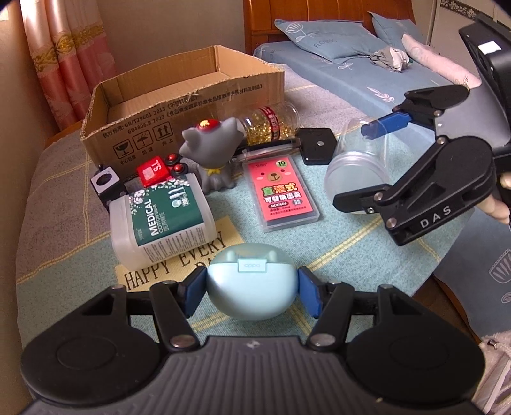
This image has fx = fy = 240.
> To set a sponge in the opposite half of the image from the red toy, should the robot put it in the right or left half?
Right.
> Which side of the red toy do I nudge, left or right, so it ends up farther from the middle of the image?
Right.
